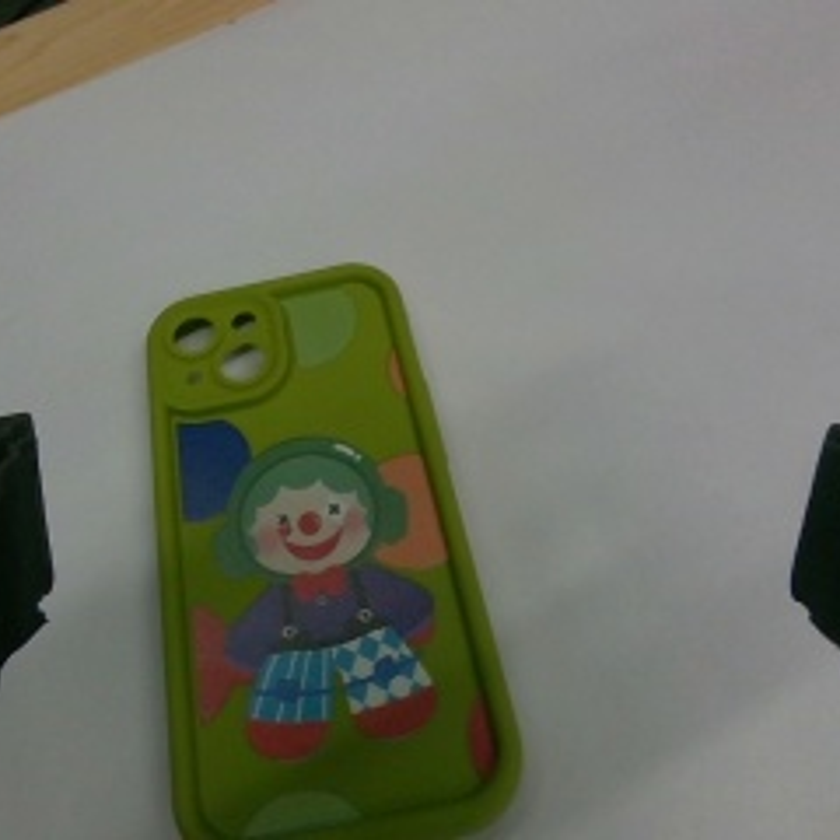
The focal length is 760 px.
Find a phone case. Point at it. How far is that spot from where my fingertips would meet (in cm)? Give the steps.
Where the fingertips would meet: at (414, 471), depth ≈ 11.4 cm
Phone case: at (341, 715), depth ≈ 16.7 cm
Forward = object depth - fingertip depth = 16.7 - 11.4 = 5.3 cm
Right of the fingertips ≈ -1.2 cm
Down from the fingertips ≈ 5.7 cm
Straight-line distance = √(forward² + right² + down²) = √(5.3² + (-1.2)² + 5.7²) = 7.9 cm
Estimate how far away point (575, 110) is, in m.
0.261
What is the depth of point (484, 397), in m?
0.211
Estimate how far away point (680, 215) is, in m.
0.234
